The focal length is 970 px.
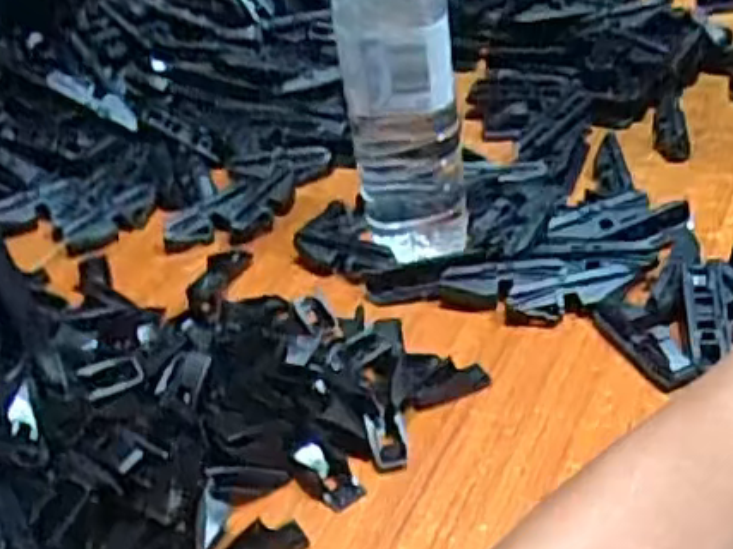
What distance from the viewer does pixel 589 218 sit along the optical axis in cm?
60.1

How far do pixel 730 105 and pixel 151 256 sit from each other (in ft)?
1.448

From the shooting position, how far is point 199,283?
24.19 inches

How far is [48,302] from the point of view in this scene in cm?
61.8

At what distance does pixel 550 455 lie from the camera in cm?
46.4

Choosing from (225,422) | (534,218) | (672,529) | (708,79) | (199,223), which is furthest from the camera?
(708,79)

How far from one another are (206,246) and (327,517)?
25.9cm

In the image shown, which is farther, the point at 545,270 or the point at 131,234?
the point at 131,234

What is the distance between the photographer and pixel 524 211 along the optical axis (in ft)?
2.017

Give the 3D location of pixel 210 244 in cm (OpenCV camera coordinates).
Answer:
(-10.2, -1.8, 65.8)

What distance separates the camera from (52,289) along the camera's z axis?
0.658 meters

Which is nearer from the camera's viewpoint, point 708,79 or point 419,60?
point 419,60

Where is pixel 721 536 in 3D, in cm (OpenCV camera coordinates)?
(11.1, 8.1, 28.6)

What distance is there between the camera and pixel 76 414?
498 mm

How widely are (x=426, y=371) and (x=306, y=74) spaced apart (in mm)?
388

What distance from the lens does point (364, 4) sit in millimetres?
537

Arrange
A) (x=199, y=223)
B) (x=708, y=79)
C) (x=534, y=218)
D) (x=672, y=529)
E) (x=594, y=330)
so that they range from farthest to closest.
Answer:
(x=708, y=79)
(x=199, y=223)
(x=534, y=218)
(x=594, y=330)
(x=672, y=529)

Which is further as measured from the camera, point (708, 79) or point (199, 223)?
point (708, 79)

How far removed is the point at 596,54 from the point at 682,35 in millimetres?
68

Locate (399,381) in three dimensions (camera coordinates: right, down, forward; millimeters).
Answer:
(17, 56, 501)

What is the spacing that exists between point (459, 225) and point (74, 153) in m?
0.290

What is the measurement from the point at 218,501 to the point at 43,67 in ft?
1.496

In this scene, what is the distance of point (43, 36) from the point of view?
79.4cm
